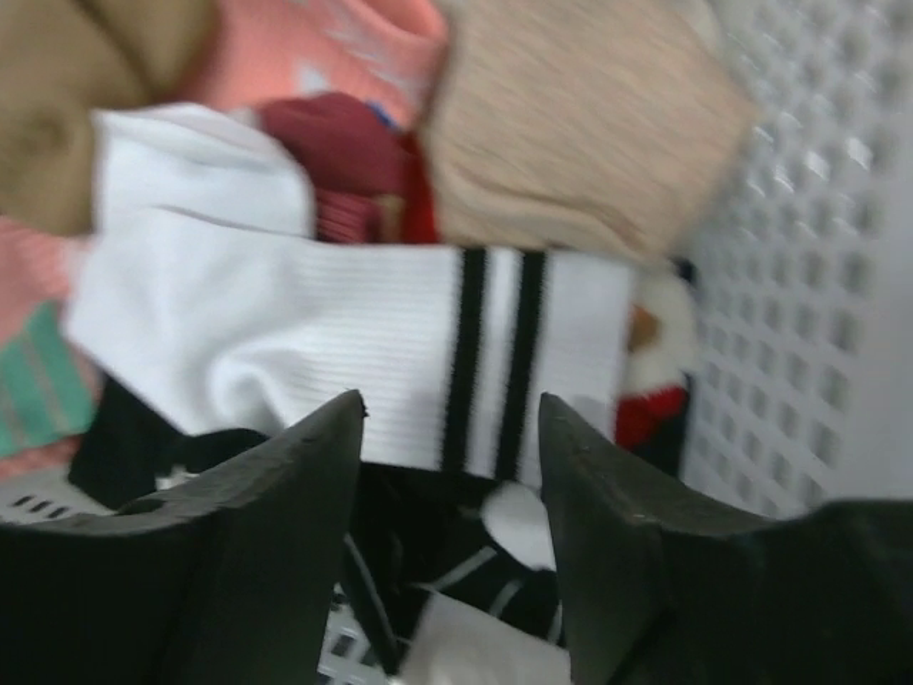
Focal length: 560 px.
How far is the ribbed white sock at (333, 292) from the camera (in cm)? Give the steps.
Physical span ≈ 17.3 cm
Edge pixels: (86, 252), (626, 341)
Span in pixels = √((626 - 86)² + (341 - 252)²) = 547 px
Depth = focal length × physical span / span in pixels = 560 × 17.3 / 547 = 17.7 cm
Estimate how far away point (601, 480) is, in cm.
9.0
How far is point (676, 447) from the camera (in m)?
0.17
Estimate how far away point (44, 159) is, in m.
0.19
